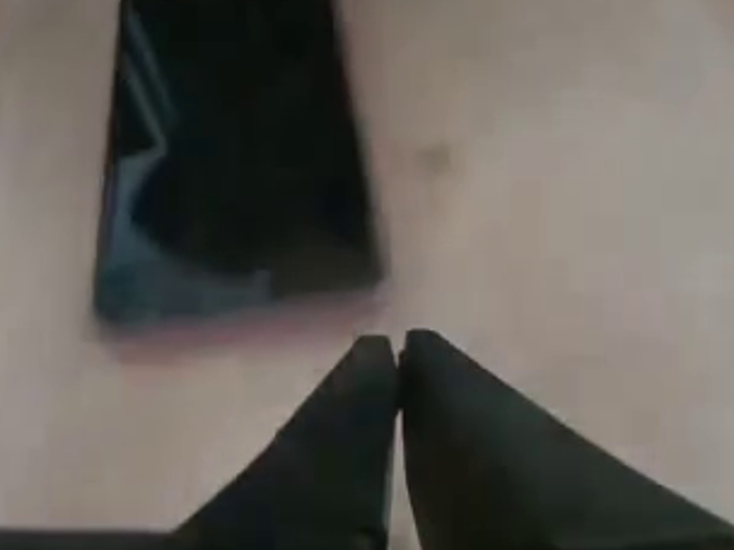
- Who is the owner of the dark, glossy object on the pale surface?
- The photo cannot tell.
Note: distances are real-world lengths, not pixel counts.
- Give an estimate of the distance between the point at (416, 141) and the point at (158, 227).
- About 2.9 inches
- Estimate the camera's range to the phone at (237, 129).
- About 8.6 inches
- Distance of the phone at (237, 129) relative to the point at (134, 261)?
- About 2.0 inches
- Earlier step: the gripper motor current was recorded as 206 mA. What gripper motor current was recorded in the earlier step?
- 206 mA.
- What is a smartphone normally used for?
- It is normally used for making calls, sending messages and running applications.
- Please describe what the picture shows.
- A blurry view shows a dark, glossy, phone-like slab with a pinkish edge lying on a pale surface, with two dark gripper fingers in the foreground.
